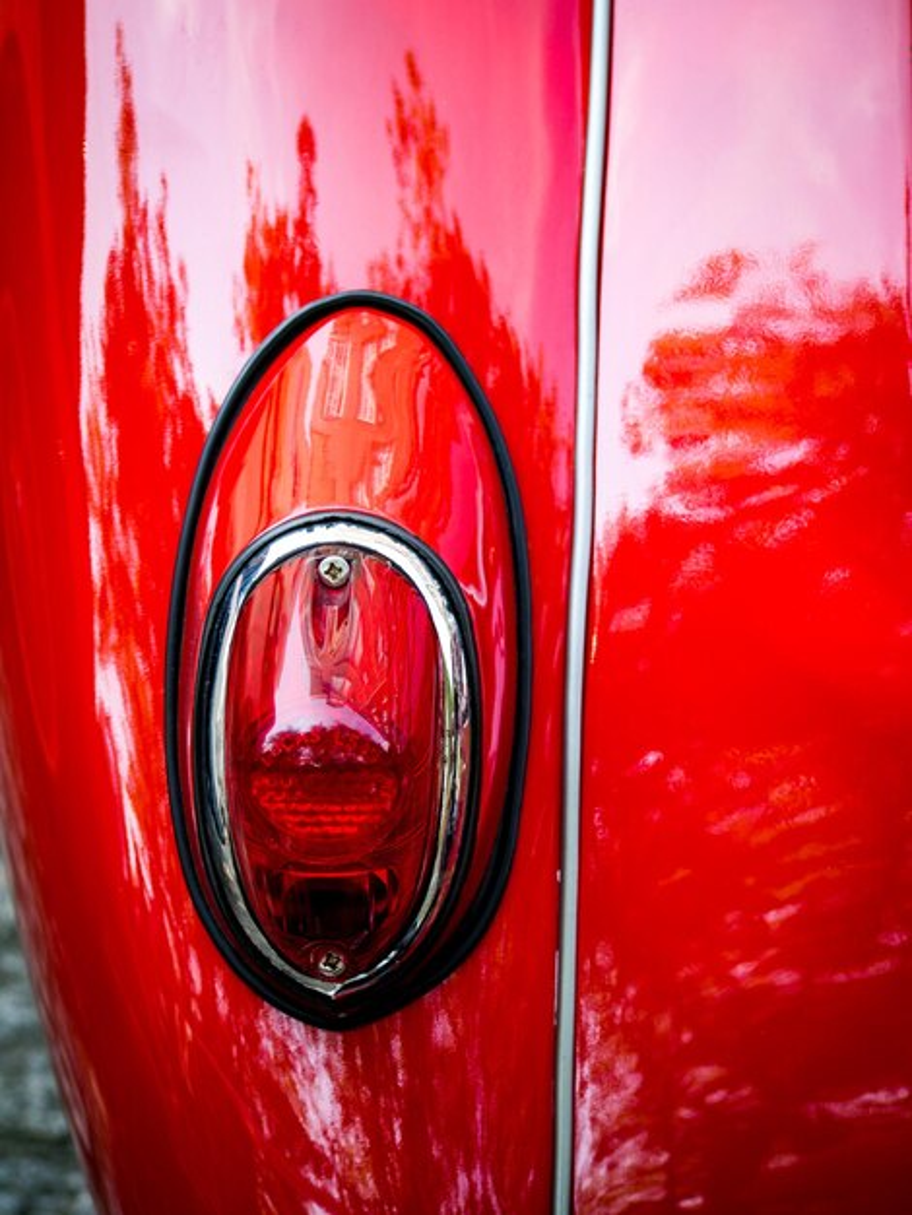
Operator: Can you estimate how wide the black rubber trim ring @ (521, 711) actually is? Use a full sentence.
Robot: Width-wise, the black rubber trim ring @ (521, 711) comes in at 0.091 m.
Operator: Can you estimate how wide the chrome oval surround @ (451, 726) actually is? Use a full sentence.
Robot: Width-wise, the chrome oval surround @ (451, 726) comes in at 0.068 m.
Operator: Can you estimate how wide the tail light housing @ (348, 666) actually is? Use a full sentence.
Robot: Width-wise, the tail light housing @ (348, 666) comes in at 0.087 m.
Operator: Can you estimate how wide the red plastic lens @ (334, 755) actually is? Use a full sentence.
Robot: Width-wise, the red plastic lens @ (334, 755) comes in at 0.051 m.
Operator: Need the tail light housing @ (348, 666)'s length. Use a full sentence.
Robot: At its longest, the tail light housing @ (348, 666) measures roughly 0.179 m.
